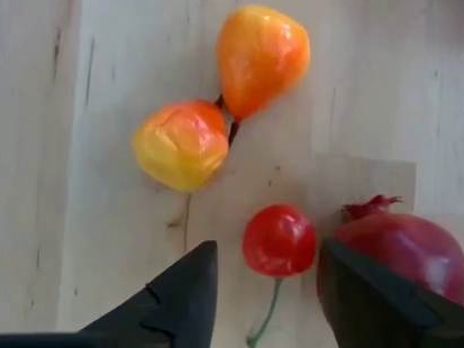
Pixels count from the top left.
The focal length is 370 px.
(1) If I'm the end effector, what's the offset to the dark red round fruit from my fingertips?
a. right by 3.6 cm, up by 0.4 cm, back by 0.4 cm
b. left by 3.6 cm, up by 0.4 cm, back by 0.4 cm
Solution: a
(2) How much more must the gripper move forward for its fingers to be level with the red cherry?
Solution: 1.2 cm
